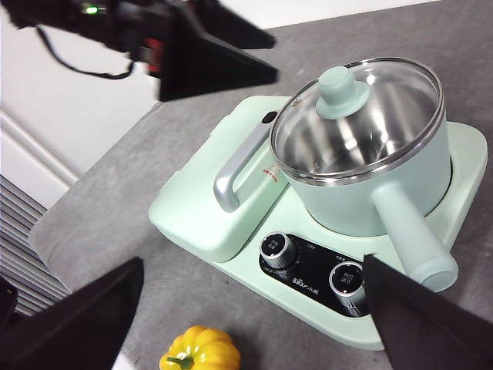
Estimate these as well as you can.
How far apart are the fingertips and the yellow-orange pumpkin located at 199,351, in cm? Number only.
25.7

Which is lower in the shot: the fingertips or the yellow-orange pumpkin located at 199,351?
the yellow-orange pumpkin located at 199,351

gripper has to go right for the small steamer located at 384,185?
yes

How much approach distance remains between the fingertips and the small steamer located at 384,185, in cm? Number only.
15.0

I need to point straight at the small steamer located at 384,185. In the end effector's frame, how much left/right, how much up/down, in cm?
right 10.3 / down 2.8

